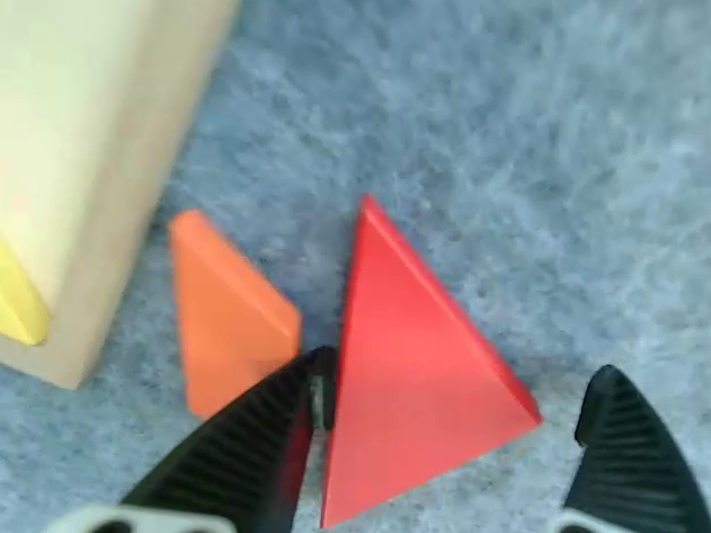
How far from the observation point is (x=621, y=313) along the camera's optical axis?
111 millimetres

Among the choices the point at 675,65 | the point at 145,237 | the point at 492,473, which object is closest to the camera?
the point at 675,65

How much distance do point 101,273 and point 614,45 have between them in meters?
0.109

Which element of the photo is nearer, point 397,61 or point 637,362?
point 397,61

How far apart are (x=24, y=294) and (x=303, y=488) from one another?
87 millimetres

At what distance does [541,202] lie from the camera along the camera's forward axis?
0.101 meters

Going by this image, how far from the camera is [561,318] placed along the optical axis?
0.113m

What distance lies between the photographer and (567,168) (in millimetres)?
98

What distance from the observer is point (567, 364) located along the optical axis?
118mm

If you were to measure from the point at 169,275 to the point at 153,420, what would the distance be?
0.045 m

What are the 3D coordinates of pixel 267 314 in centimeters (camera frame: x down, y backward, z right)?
(1.0, -10.8, -1.9)

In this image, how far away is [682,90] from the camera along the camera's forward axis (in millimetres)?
91

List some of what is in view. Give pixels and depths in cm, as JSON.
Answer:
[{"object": "red triangle", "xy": [416, 370], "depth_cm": 11.0}]

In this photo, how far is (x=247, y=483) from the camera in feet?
0.275

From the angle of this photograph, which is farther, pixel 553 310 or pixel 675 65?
pixel 553 310

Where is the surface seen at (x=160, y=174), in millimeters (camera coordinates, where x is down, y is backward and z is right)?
(-18, -101, -38)

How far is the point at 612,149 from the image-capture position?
9.6cm
